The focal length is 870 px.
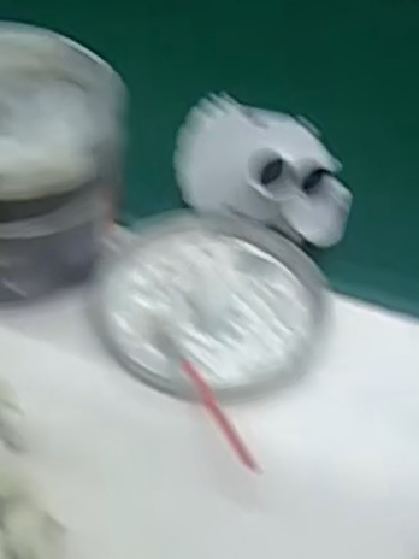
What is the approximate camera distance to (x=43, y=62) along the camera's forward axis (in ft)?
1.700

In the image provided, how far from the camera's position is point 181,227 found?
54.5 cm

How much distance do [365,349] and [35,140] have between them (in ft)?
0.782

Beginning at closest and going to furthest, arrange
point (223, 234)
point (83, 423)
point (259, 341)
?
point (83, 423), point (259, 341), point (223, 234)

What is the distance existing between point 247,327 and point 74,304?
0.099 m

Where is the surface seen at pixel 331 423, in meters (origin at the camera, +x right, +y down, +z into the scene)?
(0.063, 0.074, 0.448)

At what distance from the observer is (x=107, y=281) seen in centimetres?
50.5

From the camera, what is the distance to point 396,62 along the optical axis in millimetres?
1183

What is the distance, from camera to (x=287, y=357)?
1.576ft

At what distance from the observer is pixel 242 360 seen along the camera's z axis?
47.7cm

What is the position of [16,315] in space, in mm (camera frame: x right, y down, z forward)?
(-106, 20, 476)

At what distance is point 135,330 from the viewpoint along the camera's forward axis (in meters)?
0.485

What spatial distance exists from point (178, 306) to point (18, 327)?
0.091 meters

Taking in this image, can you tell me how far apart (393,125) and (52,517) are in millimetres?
950

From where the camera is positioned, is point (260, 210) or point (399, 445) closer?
point (399, 445)

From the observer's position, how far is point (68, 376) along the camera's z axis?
457mm

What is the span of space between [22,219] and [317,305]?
172 mm

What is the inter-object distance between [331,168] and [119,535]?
0.851 feet

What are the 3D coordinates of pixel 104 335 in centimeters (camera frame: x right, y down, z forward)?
(-5.8, 3.1, 47.9)

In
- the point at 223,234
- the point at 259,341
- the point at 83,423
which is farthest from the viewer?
the point at 223,234

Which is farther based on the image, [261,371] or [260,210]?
[260,210]

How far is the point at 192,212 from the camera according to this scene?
556 millimetres
